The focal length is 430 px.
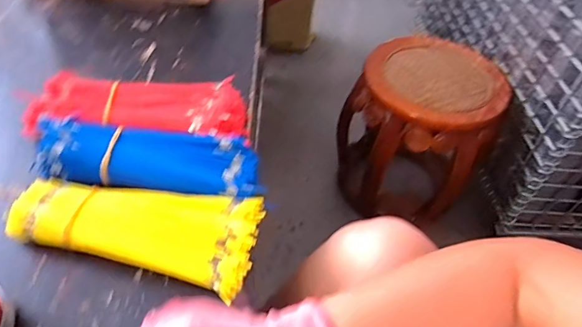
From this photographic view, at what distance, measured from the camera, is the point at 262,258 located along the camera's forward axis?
108.5 centimetres

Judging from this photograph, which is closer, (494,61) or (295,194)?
(494,61)

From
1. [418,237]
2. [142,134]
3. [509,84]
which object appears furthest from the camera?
[509,84]

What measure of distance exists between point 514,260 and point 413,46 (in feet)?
2.590

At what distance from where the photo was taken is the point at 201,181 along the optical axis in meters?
0.465

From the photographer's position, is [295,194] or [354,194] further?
[295,194]

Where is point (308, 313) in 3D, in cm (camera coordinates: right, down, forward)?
(1.2, 10.7, 31.1)

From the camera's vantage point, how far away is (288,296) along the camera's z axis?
48.1cm

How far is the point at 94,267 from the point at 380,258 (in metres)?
0.289

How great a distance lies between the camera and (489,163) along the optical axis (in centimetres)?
114.3

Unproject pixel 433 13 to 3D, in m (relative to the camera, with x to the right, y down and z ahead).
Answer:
(0.484, -0.512, 1.472)

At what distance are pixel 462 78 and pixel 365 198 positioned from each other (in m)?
0.371

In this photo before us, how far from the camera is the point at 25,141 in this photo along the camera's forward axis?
20.35 inches

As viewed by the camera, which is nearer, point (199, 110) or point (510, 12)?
point (199, 110)

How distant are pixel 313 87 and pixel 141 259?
46.23 inches

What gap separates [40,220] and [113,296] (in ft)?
0.341

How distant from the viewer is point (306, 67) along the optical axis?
154.8 cm

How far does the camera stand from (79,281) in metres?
0.413

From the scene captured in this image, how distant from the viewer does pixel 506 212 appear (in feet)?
3.312

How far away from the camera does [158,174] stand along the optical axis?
1.538ft

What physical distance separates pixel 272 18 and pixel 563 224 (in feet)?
3.329

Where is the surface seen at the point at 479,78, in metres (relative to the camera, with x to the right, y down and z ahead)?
(0.422, -0.190, 0.973)

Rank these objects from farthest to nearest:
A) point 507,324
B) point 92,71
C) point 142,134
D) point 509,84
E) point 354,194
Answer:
point 354,194 > point 509,84 > point 92,71 > point 142,134 > point 507,324
